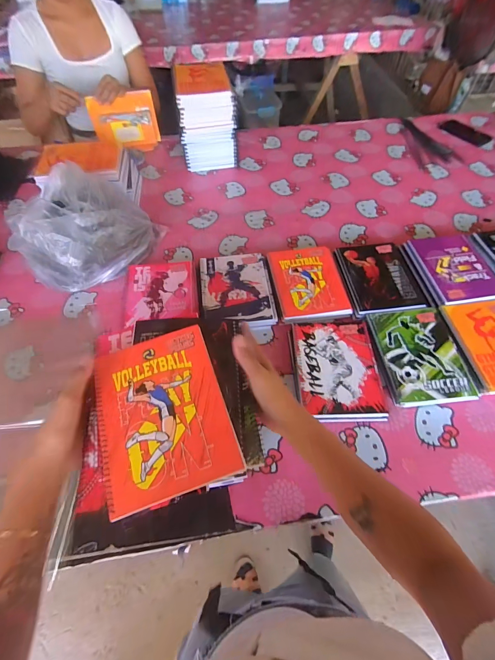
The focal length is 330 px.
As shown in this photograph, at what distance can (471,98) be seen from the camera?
195.4 centimetres

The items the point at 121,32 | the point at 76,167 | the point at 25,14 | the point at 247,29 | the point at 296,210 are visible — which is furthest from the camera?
the point at 247,29

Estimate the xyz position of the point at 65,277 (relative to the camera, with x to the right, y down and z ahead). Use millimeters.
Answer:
(-398, -116, 716)

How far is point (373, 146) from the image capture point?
1140mm

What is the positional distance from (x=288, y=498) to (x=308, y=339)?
293 mm

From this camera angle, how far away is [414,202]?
967 millimetres

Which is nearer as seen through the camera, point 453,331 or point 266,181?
point 453,331

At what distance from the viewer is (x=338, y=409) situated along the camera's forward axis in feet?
1.912

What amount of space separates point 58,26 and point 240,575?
6.449 ft

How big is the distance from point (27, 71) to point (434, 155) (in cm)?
138.9

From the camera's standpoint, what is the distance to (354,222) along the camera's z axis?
91.4 centimetres

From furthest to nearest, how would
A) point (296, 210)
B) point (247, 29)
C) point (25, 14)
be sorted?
point (247, 29)
point (25, 14)
point (296, 210)

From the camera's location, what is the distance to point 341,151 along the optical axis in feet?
3.613

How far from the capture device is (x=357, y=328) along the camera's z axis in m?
0.674

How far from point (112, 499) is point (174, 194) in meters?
0.879

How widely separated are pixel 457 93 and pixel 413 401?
1.989m

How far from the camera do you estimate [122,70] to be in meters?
1.205

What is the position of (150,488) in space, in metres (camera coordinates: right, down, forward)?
(-0.102, 0.167, 0.344)

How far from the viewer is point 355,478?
373mm

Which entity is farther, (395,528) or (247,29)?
(247,29)

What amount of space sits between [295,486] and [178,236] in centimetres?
66.6

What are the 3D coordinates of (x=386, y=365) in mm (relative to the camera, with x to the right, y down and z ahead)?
(269, 70, 635)

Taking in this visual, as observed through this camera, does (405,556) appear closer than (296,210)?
Yes
